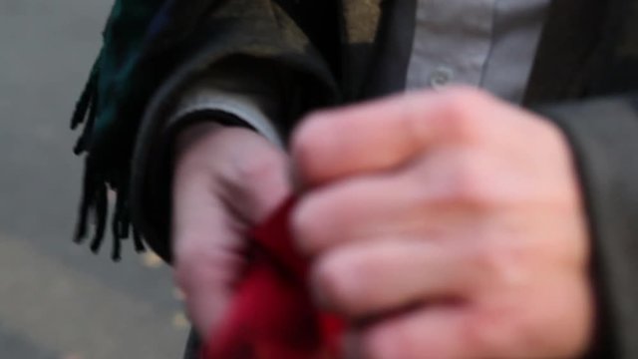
How much farther off is the tassel @ (85, 201) than pixel (361, 195)? No need to be exact. Answer in a sentence.

The difference in camera distance, the tassel @ (85, 201) minus pixel (361, 195), is 46 cm.

Determine the distance from the tassel @ (85, 201) to pixel (230, 60). No need to be exact. Answer in a sentence.

The tassel @ (85, 201) and pixel (230, 60) are 20 cm apart.

How far is pixel (390, 38) away from pixel (361, 195)? No need to be exact. Answer in a sentence.

The direct distance between pixel (390, 38) and pixel (361, 195) works out to 33 cm.

